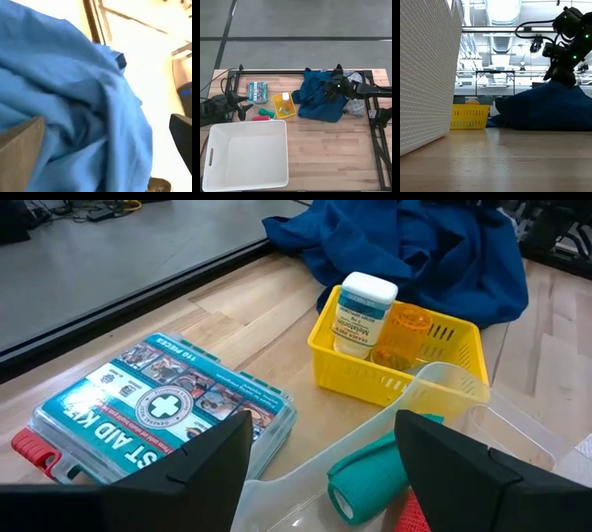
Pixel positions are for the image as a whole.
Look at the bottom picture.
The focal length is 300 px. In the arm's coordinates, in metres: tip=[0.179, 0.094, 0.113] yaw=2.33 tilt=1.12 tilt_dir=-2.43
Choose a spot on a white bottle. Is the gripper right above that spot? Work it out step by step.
White bottle: at (363, 314)
Spot straight below the gripper: (294, 528)
Offset right in the picture ~ 0.056 m
Offset up in the picture ~ 0.163 m
Picture right, in the arm's axes = (cos(yaw), sin(yaw)) = (cos(2.33), sin(2.33)) = (-0.688, 0.725)
Picture up, in the arm's axes = (-sin(yaw), cos(yaw)) = (-0.725, -0.688)
Move = offset right * picture right + offset up * picture up = 0.056 * (-0.688, 0.725) + 0.163 * (-0.725, -0.688) = (-0.157, -0.072) m
Target = tip + move = (0.179, 0.094) + (-0.157, -0.072) = (0.022, 0.022) m
Distance to move = sqrt((-0.157)**2 + (-0.072)**2) = 0.173 m
Lined up (within 0.02 m)? 0.173 >= 0.02, so no
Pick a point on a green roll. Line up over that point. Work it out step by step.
Green roll: at (365, 471)
Spot straight below the gripper: (294, 528)
Offset right in the picture ~ 0.047 m
Offset up in the picture ~ 0.029 m
Picture right, in the arm's axes = (cos(yaw), sin(yaw)) = (cos(2.33), sin(2.33)) = (-0.688, 0.725)
Picture up, in the arm's axes = (-sin(yaw), cos(yaw)) = (-0.725, -0.688)
Move = offset right * picture right + offset up * picture up = 0.047 * (-0.688, 0.725) + 0.029 * (-0.725, -0.688) = (-0.053, 0.014) m
Target = tip + move = (0.179, 0.094) + (-0.053, 0.014) = (0.126, 0.108) m
Distance to move = sqrt((-0.053)**2 + 0.014**2) = 0.055 m
Lined up before moving (within 0.02 m)? 0.055 >= 0.02, so no
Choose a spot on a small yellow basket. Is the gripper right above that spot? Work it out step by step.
Small yellow basket: at (370, 380)
Spot straight below the gripper: (294, 528)
Offset right in the picture ~ 0.062 m
Offset up in the picture ~ 0.111 m
Picture right, in the arm's axes = (cos(yaw), sin(yaw)) = (cos(2.33), sin(2.33)) = (-0.688, 0.725)
Picture up, in the arm's axes = (-sin(yaw), cos(yaw)) = (-0.725, -0.688)
Move = offset right * picture right + offset up * picture up = 0.062 * (-0.688, 0.725) + 0.111 * (-0.725, -0.688) = (-0.123, -0.031) m
Target = tip + move = (0.179, 0.094) + (-0.123, -0.031) = (0.056, 0.063) m
Distance to move = sqrt((-0.123)**2 + (-0.031)**2) = 0.127 m
Lined up (within 0.02 m)? 0.127 >= 0.02, so no
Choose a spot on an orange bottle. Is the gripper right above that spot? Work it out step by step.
Orange bottle: at (407, 330)
Spot straight below the gripper: (294, 528)
Offset right in the picture ~ 0.105 m
Offset up in the picture ~ 0.169 m
Picture right, in the arm's axes = (cos(yaw), sin(yaw)) = (cos(2.33), sin(2.33)) = (-0.688, 0.725)
Picture up, in the arm's axes = (-sin(yaw), cos(yaw)) = (-0.725, -0.688)
Move = offset right * picture right + offset up * picture up = 0.105 * (-0.688, 0.725) + 0.169 * (-0.725, -0.688) = (-0.195, -0.040) m
Target = tip + move = (0.179, 0.094) + (-0.195, -0.040) = (-0.016, 0.054) m
Distance to move = sqrt((-0.195)**2 + (-0.040)**2) = 0.199 m
Lined up (within 0.02 m)? 0.199 >= 0.02, so no
